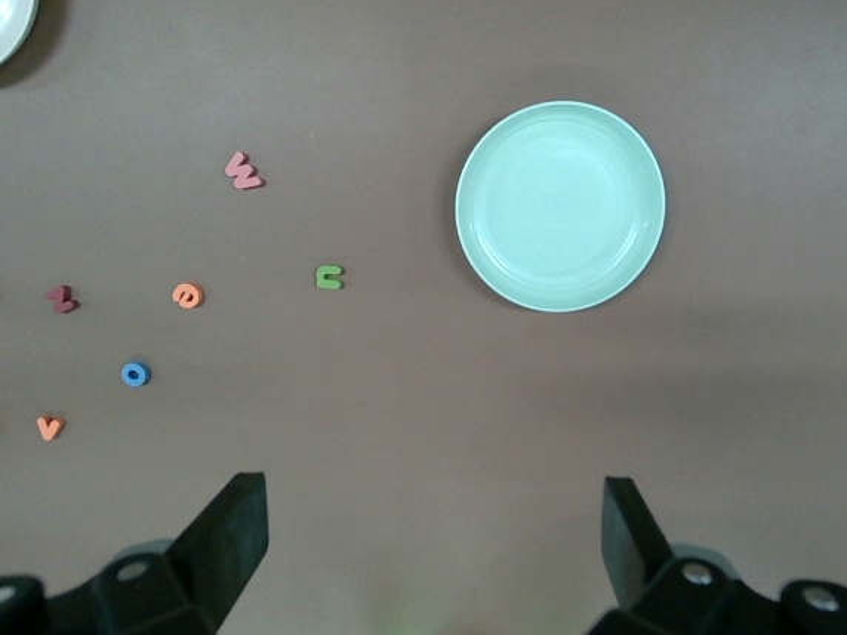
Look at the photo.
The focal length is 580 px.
Q1. Measure the sideways offset of the blue plate at pixel x=560, y=190 from the jaws. (in mm) Tell me briefly.
A1. Roughly 95 mm right for the blue plate at pixel x=560, y=190.

Q2. If we only count the gripper's forward direction, how far is the blue plate at pixel x=560, y=190 from the fingertips? (in mm) Tell me briefly.
A2. Approximately 405 mm.

Q3. Up or down in the image to point at the blue plate at pixel x=560, y=190? Tell me briefly.
A3. Looks like up.

